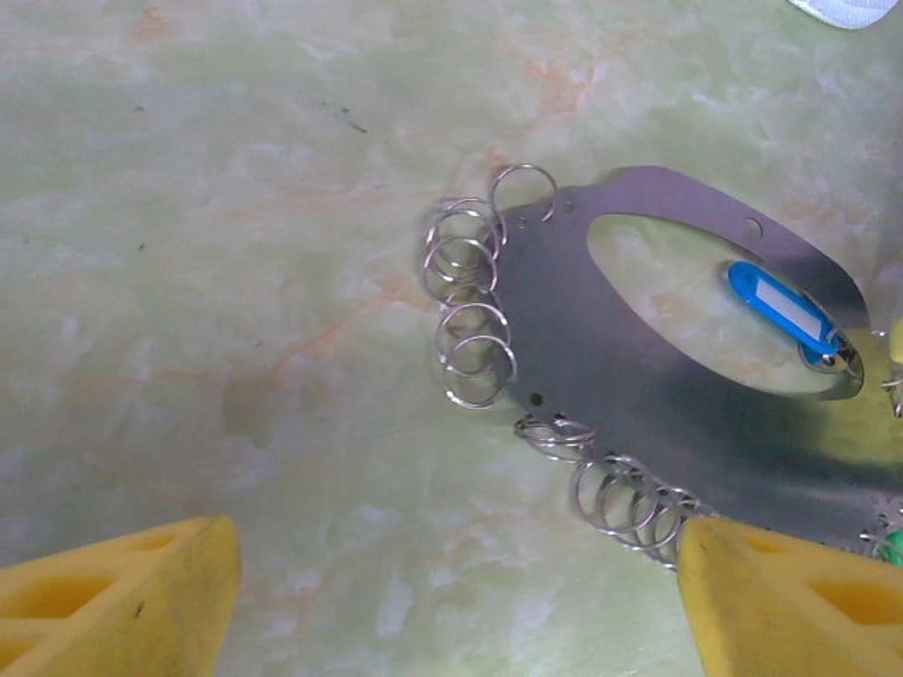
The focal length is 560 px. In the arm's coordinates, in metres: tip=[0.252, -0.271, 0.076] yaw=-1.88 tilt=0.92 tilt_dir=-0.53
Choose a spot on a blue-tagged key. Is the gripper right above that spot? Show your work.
Blue-tagged key: pixel (783, 310)
Spot straight below the gripper: (394, 526)
Offset right in the image ≈ 0.137 m
Offset up in the image ≈ 0.077 m
Image right, in the arm's axes = (cos(yaw), sin(yaw)) = (cos(-1.88), sin(-1.88)) = (-0.304, -0.953)
Image up, in the arm's axes = (-sin(yaw), cos(yaw)) = (0.953, -0.304)
Move = offset right * image right + offset up * image up = 0.137 * (-0.304, -0.953) + 0.077 * (0.953, -0.304) = (0.032, -0.154) m
Goal = tip + move = (0.252, -0.271) + (0.032, -0.154) = (0.284, -0.425) m
Length of the move = sqrt(0.032^2 + (-0.154)^2) = 0.157 m
Lined up (within 0.02 m)? 0.157 >= 0.02, so no
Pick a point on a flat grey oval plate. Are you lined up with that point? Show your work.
Flat grey oval plate: pixel (591, 351)
Spot straight below the gripper: (394, 526)
Offset right in the image ≈ 0.062 m
Offset up in the image ≈ 0.056 m
Image right, in the arm's axes = (cos(yaw), sin(yaw)) = (cos(-1.88), sin(-1.88)) = (-0.304, -0.953)
Image up, in the arm's axes = (-sin(yaw), cos(yaw)) = (0.953, -0.304)
Move = offset right * image right + offset up * image up = 0.062 * (-0.304, -0.953) + 0.056 * (0.953, -0.304) = (0.035, -0.076) m
Goal = tip + move = (0.252, -0.271) + (0.035, -0.076) = (0.287, -0.347) m
Length of the move = sqrt(0.035^2 + (-0.076)^2) = 0.084 m
Lined up (within 0.02 m)? 0.084 >= 0.02, so no
